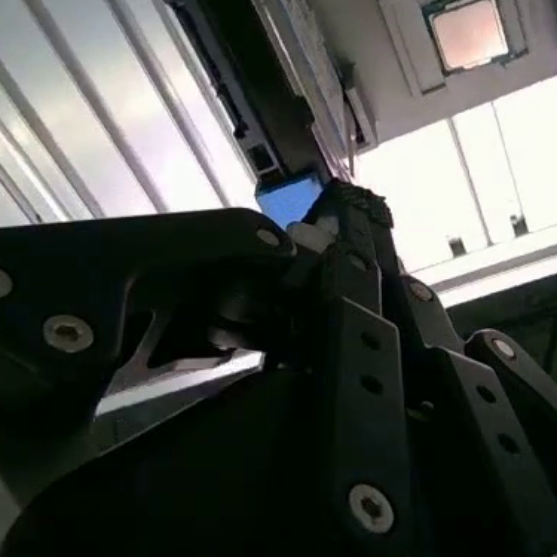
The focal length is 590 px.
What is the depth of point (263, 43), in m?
0.161
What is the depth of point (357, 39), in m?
0.299
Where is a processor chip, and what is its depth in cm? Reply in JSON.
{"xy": [465, 25], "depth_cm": 28.7}
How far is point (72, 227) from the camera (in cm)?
9.2
